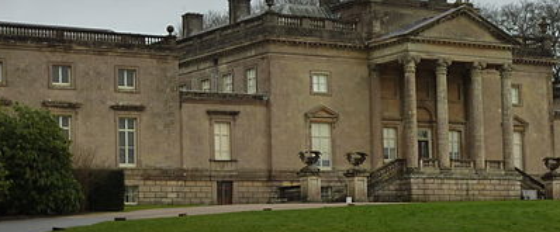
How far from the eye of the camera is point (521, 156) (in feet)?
220

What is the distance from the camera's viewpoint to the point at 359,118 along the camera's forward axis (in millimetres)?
61737

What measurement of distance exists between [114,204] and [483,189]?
19314 millimetres

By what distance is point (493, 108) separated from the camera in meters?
65.6

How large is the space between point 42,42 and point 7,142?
34.7 feet

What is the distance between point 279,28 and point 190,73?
286 inches

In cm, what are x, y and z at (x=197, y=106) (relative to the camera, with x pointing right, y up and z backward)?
(-358, 43, -5779)

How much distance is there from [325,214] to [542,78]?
31.1 meters

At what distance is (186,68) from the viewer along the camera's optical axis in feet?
214

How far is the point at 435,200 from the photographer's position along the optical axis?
188ft

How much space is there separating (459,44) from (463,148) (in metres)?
6.15

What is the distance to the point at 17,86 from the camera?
174ft

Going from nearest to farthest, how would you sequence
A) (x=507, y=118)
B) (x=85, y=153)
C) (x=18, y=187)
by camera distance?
1. (x=18, y=187)
2. (x=85, y=153)
3. (x=507, y=118)

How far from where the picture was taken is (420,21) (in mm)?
62107

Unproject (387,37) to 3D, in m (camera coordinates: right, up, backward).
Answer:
(4.95, 3.62, -60.70)

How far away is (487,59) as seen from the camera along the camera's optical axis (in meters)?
62.0

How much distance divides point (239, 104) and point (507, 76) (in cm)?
1334

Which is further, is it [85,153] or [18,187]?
[85,153]

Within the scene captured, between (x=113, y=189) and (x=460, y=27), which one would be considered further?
(x=460, y=27)

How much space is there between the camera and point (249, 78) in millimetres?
60802

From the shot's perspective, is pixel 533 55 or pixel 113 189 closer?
pixel 113 189

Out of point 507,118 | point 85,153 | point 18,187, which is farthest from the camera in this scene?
point 507,118

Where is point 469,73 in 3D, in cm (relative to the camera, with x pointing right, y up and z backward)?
(906, 202, -6310)
